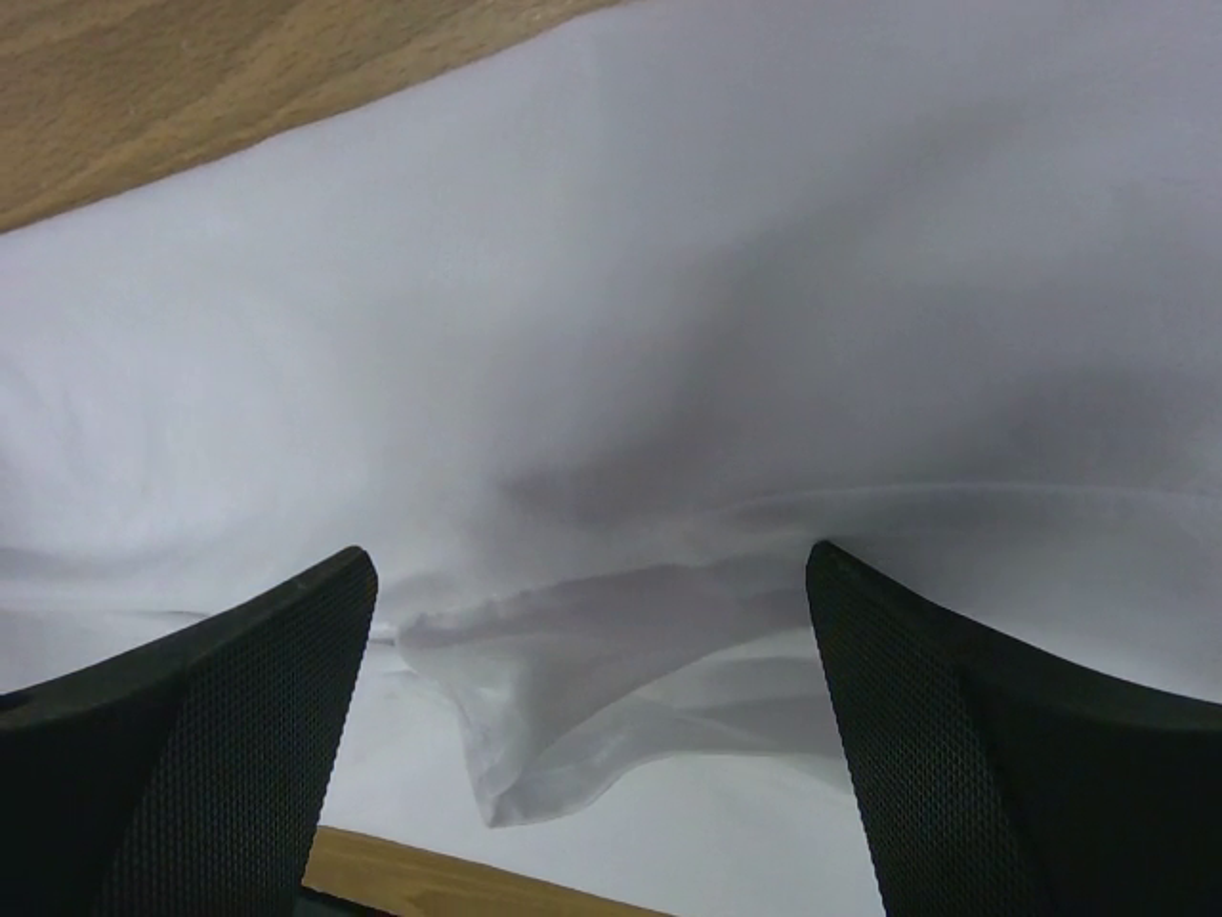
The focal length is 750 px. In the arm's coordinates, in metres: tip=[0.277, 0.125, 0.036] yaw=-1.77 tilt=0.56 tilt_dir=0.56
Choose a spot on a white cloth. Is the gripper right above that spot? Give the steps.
White cloth: pixel (684, 291)
Going straight down, the gripper lands at: (629, 506)
Error right in the image ≈ 0.011 m
Error up in the image ≈ 0.050 m
Image right, in the arm's axes = (cos(yaw), sin(yaw)) = (cos(-1.77), sin(-1.77)) = (-0.198, -0.980)
Image up, in the arm's axes = (-sin(yaw), cos(yaw)) = (0.980, -0.198)
Move = error right · image right + error up · image up = 0.011 · (-0.198, -0.980) + 0.050 · (0.980, -0.198) = (0.047, -0.021) m
Target = tip + move = (0.277, 0.125) + (0.047, -0.021) = (0.324, 0.104) m
Distance to move = √(0.047² + (-0.021)²) = 0.051 m
Lined up (within 0.02 m)? 0.051 ≥ 0.02, so no
